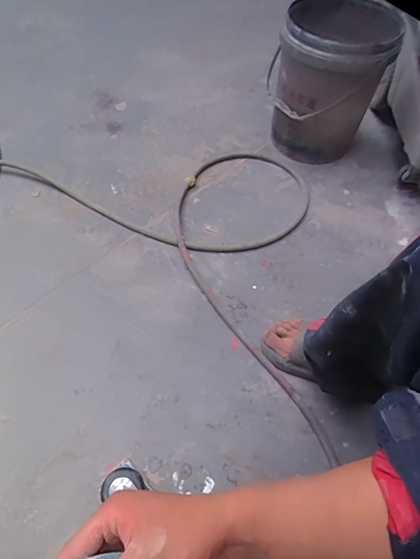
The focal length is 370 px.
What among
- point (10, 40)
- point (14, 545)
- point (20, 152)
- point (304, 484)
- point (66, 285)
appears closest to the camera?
point (304, 484)

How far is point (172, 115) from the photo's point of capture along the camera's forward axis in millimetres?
1259

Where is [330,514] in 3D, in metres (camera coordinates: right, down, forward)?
(0.099, 0.193, 0.303)

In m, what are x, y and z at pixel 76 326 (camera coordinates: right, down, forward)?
(-0.294, 0.105, 0.812)

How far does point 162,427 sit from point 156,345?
170 millimetres

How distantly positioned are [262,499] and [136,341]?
1.767ft

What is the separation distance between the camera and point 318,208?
41.79 inches

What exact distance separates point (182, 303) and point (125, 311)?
0.428 ft

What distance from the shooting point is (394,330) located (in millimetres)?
445

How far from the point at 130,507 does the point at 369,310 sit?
33.8cm

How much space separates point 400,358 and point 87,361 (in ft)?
1.953

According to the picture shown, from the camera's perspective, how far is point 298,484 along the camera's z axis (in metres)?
0.317

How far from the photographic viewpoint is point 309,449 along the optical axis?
0.694m

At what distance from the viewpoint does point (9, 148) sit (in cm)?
112.6

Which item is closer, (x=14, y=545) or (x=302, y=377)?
(x=14, y=545)

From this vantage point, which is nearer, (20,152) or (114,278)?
(114,278)

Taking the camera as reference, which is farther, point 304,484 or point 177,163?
point 177,163

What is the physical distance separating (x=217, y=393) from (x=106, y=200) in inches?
23.81

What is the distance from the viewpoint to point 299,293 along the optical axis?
0.901 meters

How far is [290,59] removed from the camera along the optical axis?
38.75 inches

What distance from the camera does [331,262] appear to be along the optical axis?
3.153 ft

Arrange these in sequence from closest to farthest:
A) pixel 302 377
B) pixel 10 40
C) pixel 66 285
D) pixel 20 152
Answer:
pixel 302 377
pixel 66 285
pixel 20 152
pixel 10 40

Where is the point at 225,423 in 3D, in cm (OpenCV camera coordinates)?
(3.0, 28.0, 71.5)
